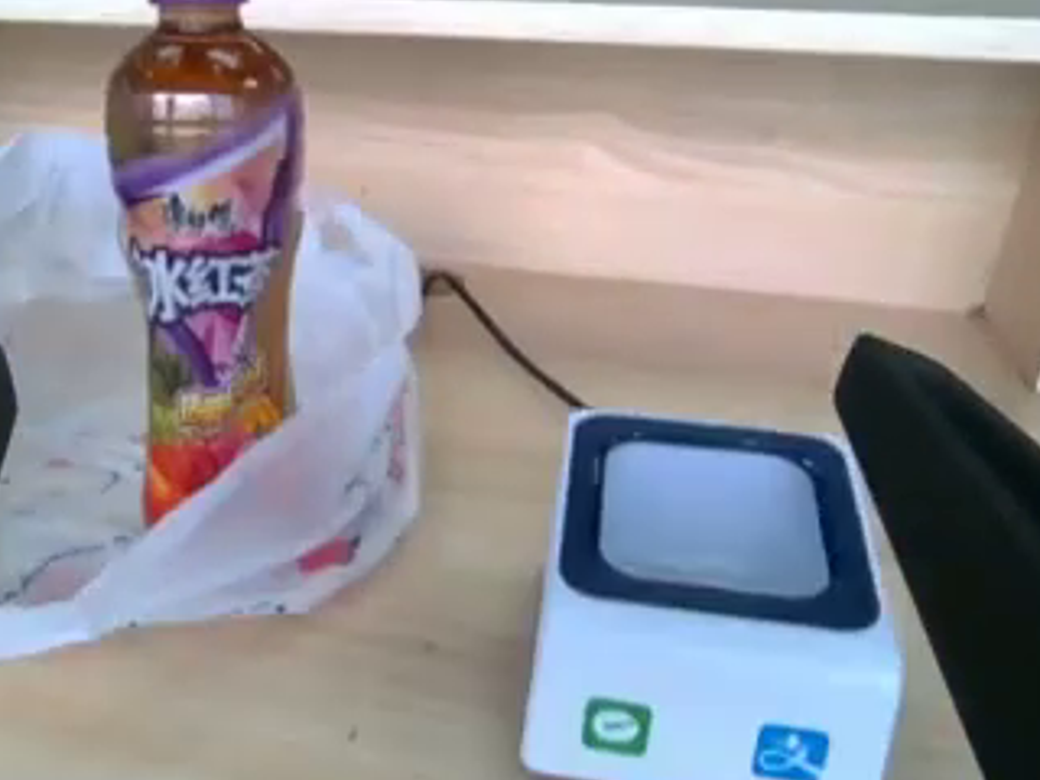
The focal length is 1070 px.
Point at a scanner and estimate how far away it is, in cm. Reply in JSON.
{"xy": [713, 615], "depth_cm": 28.9}
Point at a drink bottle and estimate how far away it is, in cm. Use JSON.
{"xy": [206, 193], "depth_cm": 32.2}
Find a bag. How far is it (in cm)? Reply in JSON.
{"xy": [69, 453], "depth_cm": 47.3}
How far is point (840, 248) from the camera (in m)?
0.64
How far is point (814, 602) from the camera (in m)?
0.29
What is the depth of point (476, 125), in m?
0.66
